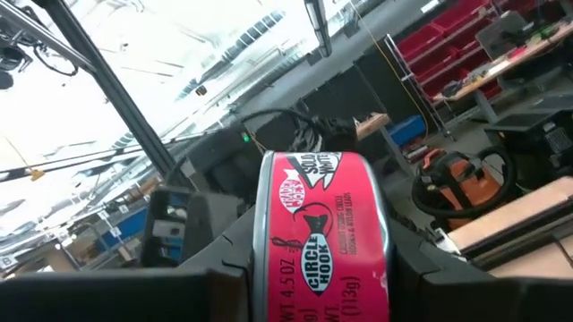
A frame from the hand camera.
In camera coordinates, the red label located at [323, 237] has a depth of 0.07 m.
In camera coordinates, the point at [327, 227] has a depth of 0.07 m.
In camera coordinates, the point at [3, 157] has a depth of 3.08 m.
